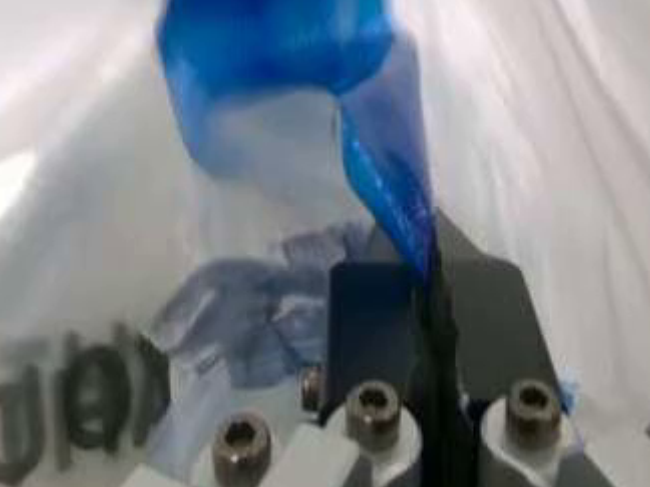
[request] Estimate the real-world distance between the surface at (414, 7) and the surface at (586, 483).
(A) 27.2 centimeters
(B) 12.8 centimeters
(C) 58.0 centimeters
[reply] A
[request] Estimate the real-world distance between the surface at (89, 7) and the surface at (15, 179).
(A) 10.4 centimeters
(B) 5.9 centimeters
[reply] B
[request] Estimate the real-world distance between the surface at (109, 343) and the surface at (157, 381).
(A) 8.4 centimeters
(B) 2.3 centimeters
(C) 4.3 centimeters
[reply] B
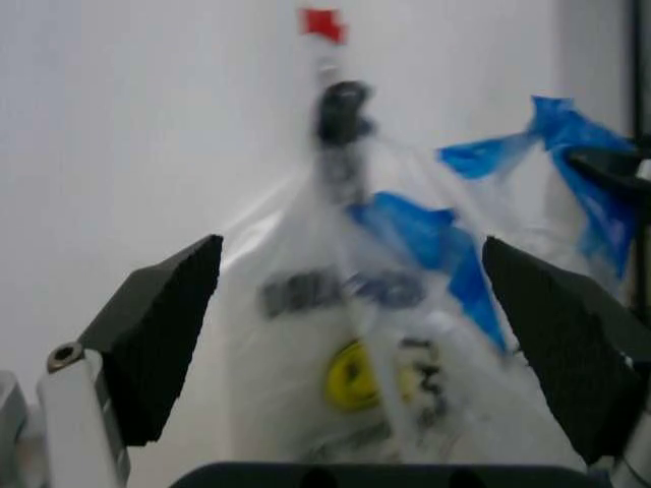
[request] Estimate the real-world distance between the surface at (314, 149) and the yellow smiley at (351, 378).
(A) 11.5 centimeters
(B) 20.9 centimeters
(C) 6.3 centimeters
[reply] B
[request] Estimate the real-world distance between the surface at (150, 20) and the surface at (245, 247).
(A) 19.5 centimeters
(B) 10.3 centimeters
[reply] A
[request] Estimate the real-world distance between the surface at (310, 59) and the surface at (367, 115).
(A) 9.4 centimeters
(B) 4.3 centimeters
(C) 20.2 centimeters
(D) 43.6 centimeters
[reply] A
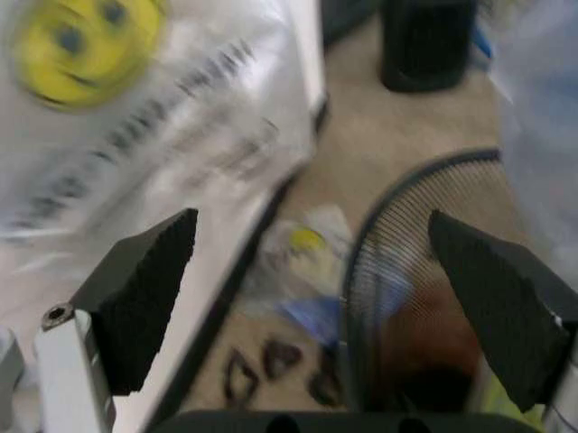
[request] Estimate the real-world distance between the surface at (249, 186) and the surface at (262, 299).
(A) 40.0 centimeters
(B) 22.1 centimeters
(C) 12.2 centimeters
[reply] B
[request] Estimate the real-world distance between the surface at (481, 244) and the surface at (294, 404).
(A) 51.7 centimeters
(B) 36.4 centimeters
[reply] B
[request] Estimate the real-world distance between the surface at (533, 308) and the surface at (37, 180).
(A) 36.9 centimeters
(B) 25.5 centimeters
[reply] B
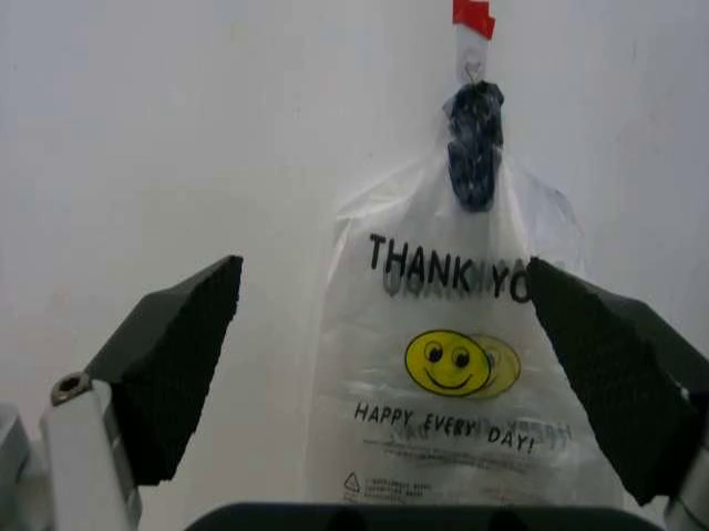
[request] Estimate the real-world distance between the surface at (615, 74) and the garbage bag at (460, 382).
(A) 23.0 centimeters
(B) 40.4 centimeters
[reply] B
[request] Estimate the real-world distance between the surface at (409, 54) and the surface at (596, 68).
(A) 17.4 centimeters
(B) 28.5 centimeters
[reply] B
[request] Estimate the real-world distance between the surface at (112, 267) and the surface at (230, 347).
(A) 22.1 centimeters
(B) 13.6 centimeters
[reply] B
